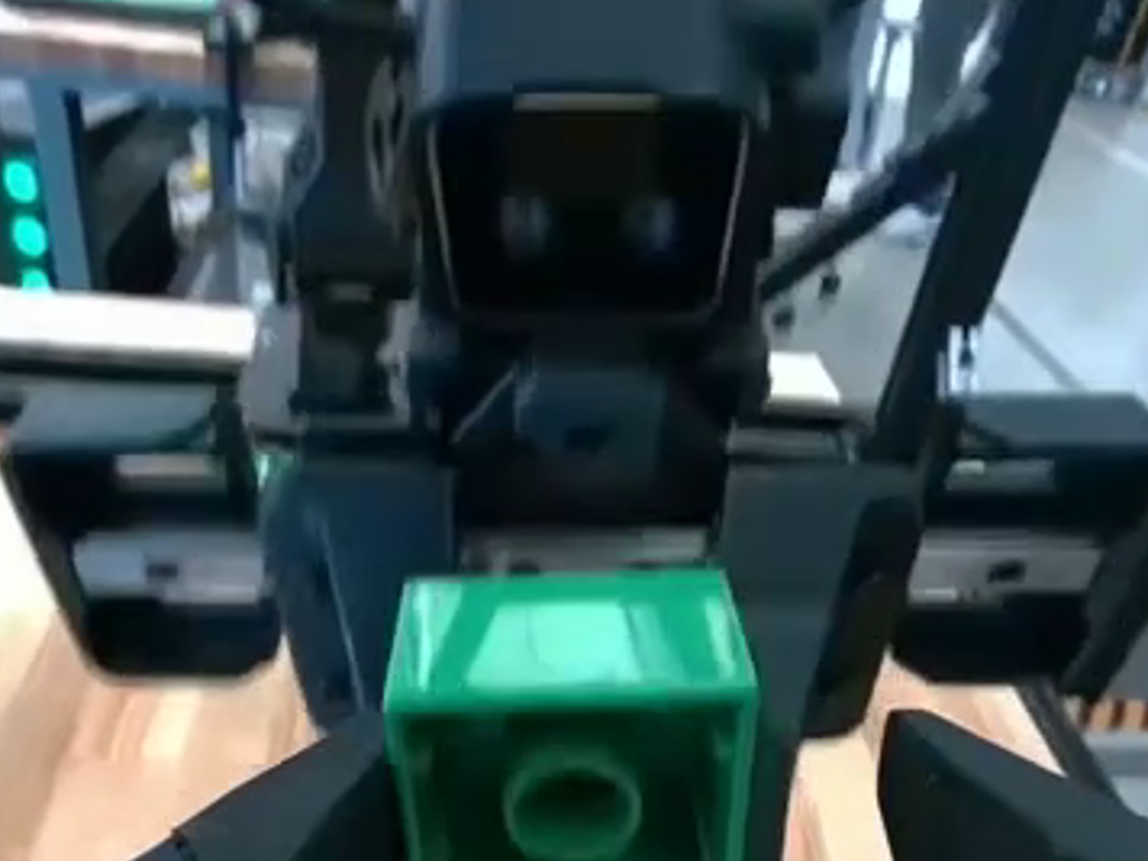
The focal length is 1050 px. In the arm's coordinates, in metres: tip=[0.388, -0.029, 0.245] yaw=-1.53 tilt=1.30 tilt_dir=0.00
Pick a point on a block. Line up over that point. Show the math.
Block: pixel (572, 843)
Going straight down, the gripper lands at: (668, 762)
Error right in the picture ≈ -0.011 m
Error up in the picture ≈ -0.014 m
Picture right, in the arm's axes = (cos(yaw), sin(yaw)) = (cos(-1.53), sin(-1.53)) = (0.041, -0.999)
Picture up, in the arm's axes = (-sin(yaw), cos(yaw)) = (0.999, 0.041)
Move = error right × picture right + error up × picture up = -0.011 × (0.041, -0.999) + (-0.014) × (0.999, 0.041) = (-0.014, 0.010) m
New position = tip + move = (0.388, -0.029) + (-0.014, 0.010) = (0.374, -0.019) m
Distance to move = √((-0.014)² + 0.010²) = 0.017 m
Lined up to begin with (within 0.02 m)? 0.017 < 0.02, so yes
